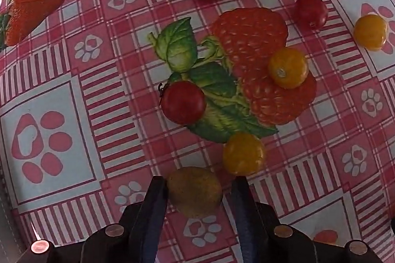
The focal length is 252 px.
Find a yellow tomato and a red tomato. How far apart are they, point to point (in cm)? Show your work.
Yellow tomato: at (244, 154), depth ~ 11.3 cm
Red tomato: at (184, 102), depth ~ 11.8 cm
Difference across the image ~ 3.7 cm
Depth difference = 11.8 - 11.3 = 0.5 cm
Total distance = sqrt(difference across the image**2 + depth difference**2) = sqrt(3.7**2 + 0.5**2) = 3.7 cm
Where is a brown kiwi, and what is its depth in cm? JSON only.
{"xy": [195, 191], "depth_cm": 11.1}
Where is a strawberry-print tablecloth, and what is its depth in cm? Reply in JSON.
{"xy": [98, 69], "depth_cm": 13.8}
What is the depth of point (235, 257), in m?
0.120
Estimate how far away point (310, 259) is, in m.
0.061
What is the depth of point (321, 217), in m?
0.123
